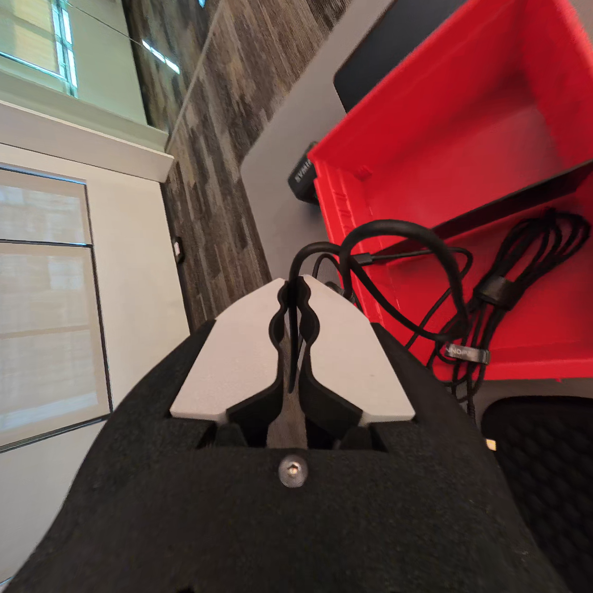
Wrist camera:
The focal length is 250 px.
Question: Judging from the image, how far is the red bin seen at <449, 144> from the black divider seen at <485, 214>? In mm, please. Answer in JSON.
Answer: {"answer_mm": 119}

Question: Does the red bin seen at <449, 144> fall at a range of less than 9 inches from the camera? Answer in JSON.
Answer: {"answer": false}

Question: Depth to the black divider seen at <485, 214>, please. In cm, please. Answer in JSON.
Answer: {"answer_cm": 22.5}

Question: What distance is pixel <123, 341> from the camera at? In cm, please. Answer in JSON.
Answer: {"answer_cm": 219.4}

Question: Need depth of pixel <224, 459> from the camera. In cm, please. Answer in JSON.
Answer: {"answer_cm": 5.1}

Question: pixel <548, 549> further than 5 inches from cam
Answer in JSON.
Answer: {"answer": true}

